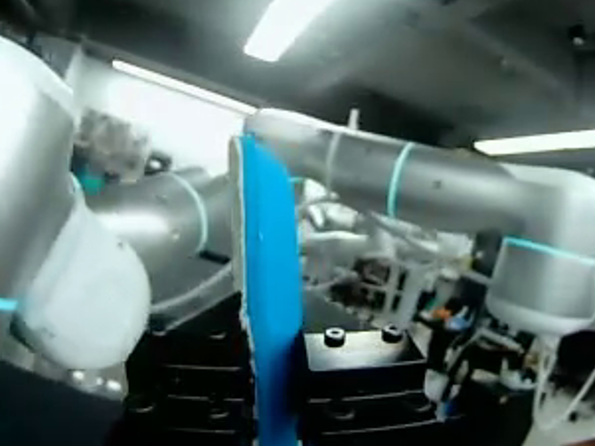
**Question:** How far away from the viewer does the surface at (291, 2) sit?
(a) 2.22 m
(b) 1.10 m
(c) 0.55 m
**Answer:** a

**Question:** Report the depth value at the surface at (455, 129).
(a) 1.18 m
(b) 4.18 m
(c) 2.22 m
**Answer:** b

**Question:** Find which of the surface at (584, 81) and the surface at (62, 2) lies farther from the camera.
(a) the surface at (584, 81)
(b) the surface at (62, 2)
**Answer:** b

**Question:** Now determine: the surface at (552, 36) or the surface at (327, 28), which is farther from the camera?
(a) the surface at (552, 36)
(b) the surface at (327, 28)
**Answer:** b

